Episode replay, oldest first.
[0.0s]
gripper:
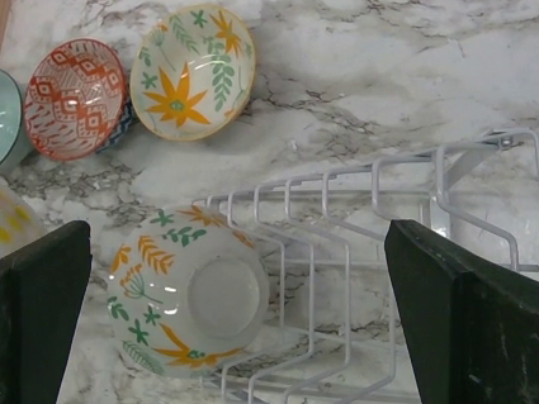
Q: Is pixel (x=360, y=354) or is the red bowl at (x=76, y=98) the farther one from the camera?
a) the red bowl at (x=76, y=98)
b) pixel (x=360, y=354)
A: a) the red bowl at (x=76, y=98)
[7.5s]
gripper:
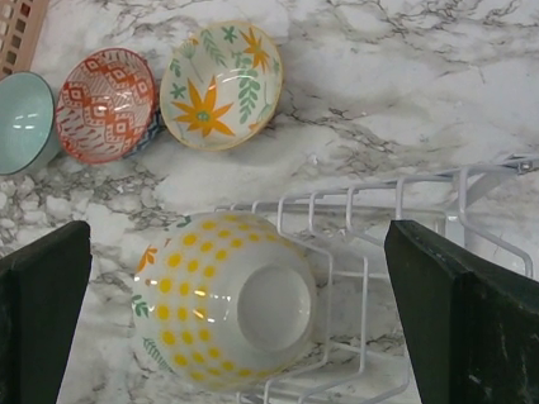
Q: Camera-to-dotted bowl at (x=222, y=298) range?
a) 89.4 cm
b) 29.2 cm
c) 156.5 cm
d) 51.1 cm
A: b) 29.2 cm
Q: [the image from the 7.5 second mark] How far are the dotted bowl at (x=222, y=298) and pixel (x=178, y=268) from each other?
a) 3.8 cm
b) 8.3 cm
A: a) 3.8 cm
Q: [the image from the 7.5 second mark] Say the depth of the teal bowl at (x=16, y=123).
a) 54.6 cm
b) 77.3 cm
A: a) 54.6 cm
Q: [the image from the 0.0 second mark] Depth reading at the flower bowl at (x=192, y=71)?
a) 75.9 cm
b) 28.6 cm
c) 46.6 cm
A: c) 46.6 cm
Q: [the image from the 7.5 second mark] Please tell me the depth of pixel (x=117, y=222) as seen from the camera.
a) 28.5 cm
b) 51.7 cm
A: b) 51.7 cm
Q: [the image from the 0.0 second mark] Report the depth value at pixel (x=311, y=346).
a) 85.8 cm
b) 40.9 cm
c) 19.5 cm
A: b) 40.9 cm
